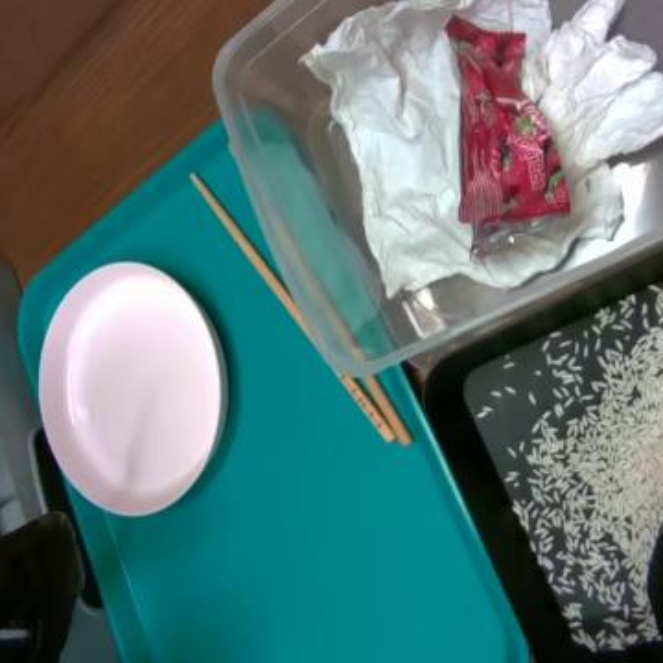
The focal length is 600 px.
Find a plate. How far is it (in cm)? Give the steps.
Pixel: (131, 360)
Edges: (132, 264), (132, 514)
Apparent size = 514 - 264 = 250 px
Actual size ≈ 18.9 cm
Depth = focal length × actual size / apparent size = 600 × 18.9 / 250 = 45.4 cm
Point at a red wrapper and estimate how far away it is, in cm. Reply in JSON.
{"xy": [516, 186], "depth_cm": 28.7}
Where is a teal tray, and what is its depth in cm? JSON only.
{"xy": [312, 560], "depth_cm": 39.0}
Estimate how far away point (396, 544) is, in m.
0.36
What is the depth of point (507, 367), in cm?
33.8
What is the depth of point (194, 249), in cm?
43.8
